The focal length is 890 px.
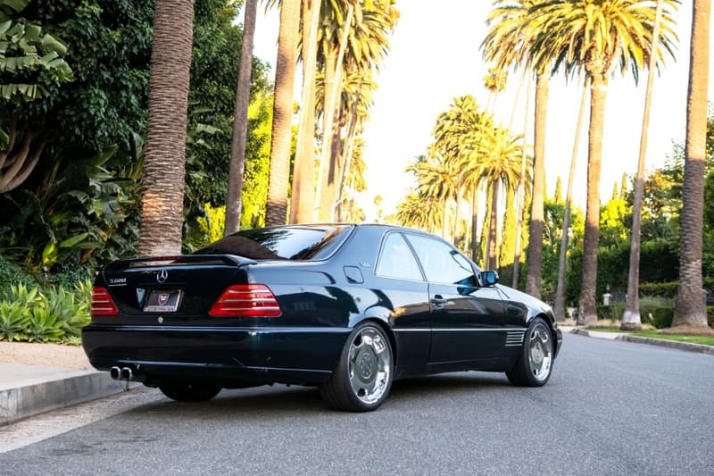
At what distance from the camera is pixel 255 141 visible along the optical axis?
39.9 m

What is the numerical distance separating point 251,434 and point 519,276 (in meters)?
61.6

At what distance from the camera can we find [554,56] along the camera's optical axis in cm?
4303

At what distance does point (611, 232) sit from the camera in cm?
7562

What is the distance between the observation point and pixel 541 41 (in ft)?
141

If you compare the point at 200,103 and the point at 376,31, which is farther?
the point at 376,31

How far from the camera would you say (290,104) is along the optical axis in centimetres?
2425

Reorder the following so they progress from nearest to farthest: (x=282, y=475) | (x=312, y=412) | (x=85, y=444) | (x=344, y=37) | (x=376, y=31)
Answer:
(x=282, y=475) → (x=85, y=444) → (x=312, y=412) → (x=344, y=37) → (x=376, y=31)

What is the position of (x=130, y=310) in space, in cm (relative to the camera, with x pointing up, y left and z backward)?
(-56, 175, -685)

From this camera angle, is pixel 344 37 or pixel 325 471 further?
pixel 344 37

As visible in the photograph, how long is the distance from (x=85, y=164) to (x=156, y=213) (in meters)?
7.04

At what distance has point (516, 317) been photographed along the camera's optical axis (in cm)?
925

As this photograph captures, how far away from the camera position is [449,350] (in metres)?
8.22

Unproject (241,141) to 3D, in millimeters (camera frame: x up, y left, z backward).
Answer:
(2576, 3089, -23734)

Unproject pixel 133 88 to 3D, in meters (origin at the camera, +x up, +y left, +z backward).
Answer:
(3.35, 5.02, -19.95)

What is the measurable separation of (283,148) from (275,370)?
17.3 metres

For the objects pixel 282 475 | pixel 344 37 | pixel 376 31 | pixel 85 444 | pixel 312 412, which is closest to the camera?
pixel 282 475

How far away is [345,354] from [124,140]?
14914mm

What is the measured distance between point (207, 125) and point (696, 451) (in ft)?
70.6

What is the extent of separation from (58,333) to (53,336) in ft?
0.27

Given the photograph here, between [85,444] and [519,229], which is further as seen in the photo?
[519,229]

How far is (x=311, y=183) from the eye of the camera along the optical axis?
1291 inches

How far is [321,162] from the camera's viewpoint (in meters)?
42.8
